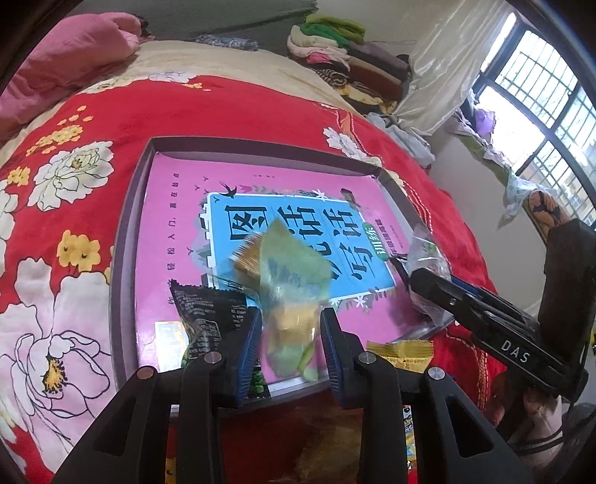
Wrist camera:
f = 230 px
The black packet near 209,313 and the green snack packet near 294,276 sit about 53 mm from each other.
The shallow grey tray near 127,238 and the yellow packet near 402,354 sit about 182 mm from each other.
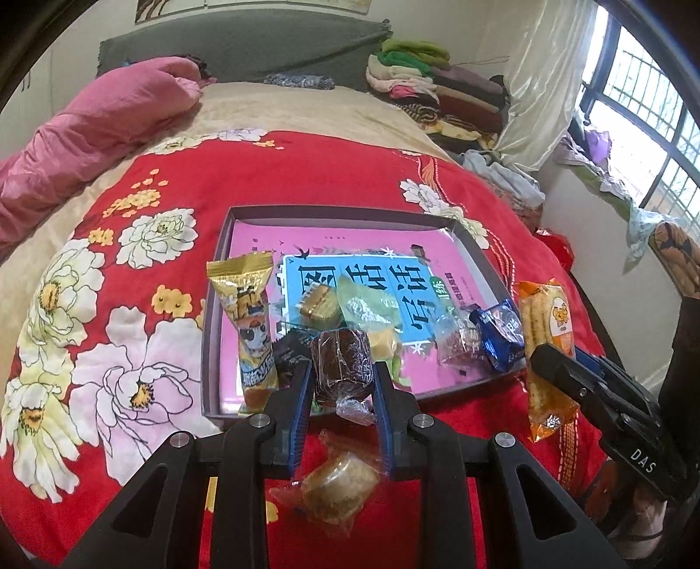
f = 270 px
The brown wrapped cake near 341,364 and point 337,206 sit about 239 mm from each other.
Point 390,165 and point 364,198 sit about 176 mm from each other.
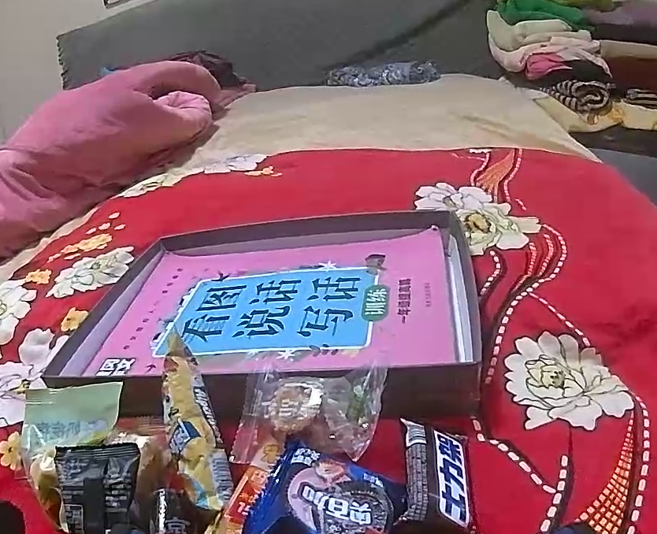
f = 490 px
The blue packet near 329,516 and the dark chocolate bar near 438,476 sit about 55 mm from each other.
The pink quilt near 45,176 and point 150,172 sit about 264 mm from each other.
